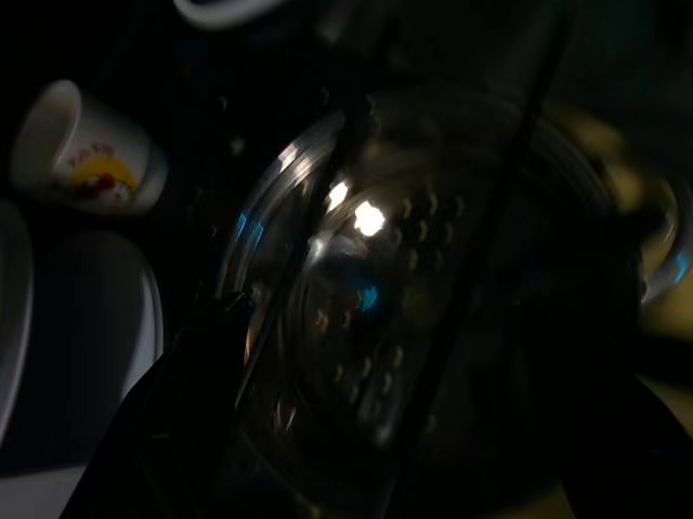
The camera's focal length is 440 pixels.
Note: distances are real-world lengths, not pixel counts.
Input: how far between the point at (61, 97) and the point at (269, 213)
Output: 19.7 cm
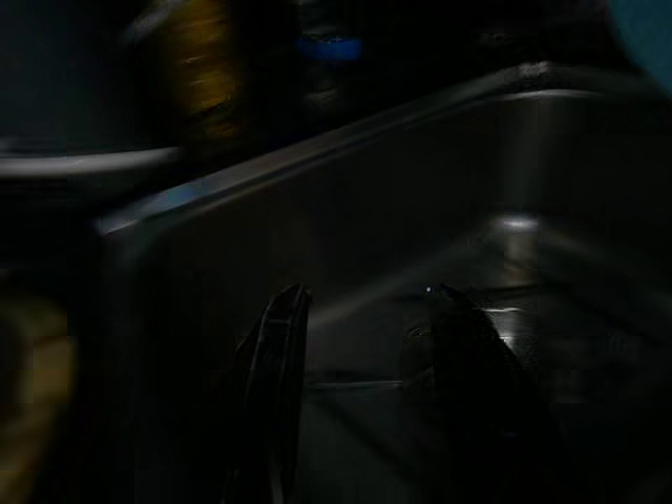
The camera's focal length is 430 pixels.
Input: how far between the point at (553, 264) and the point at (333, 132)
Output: 26.2 cm
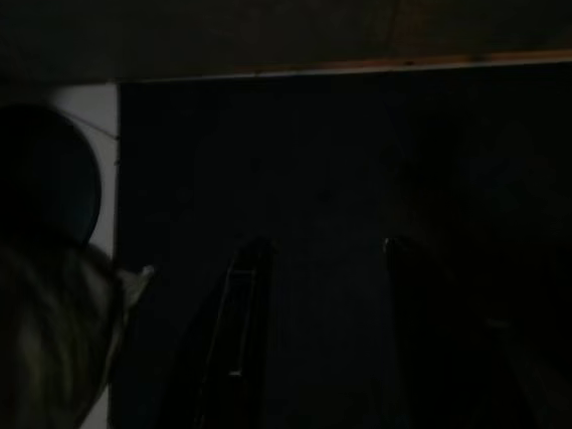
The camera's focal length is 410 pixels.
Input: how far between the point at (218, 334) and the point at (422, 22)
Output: 46.0 cm
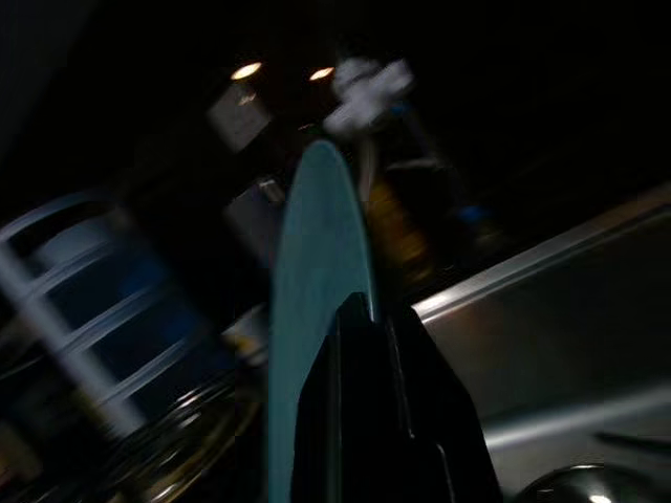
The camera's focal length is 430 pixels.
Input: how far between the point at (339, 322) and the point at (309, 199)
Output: 11.0 cm
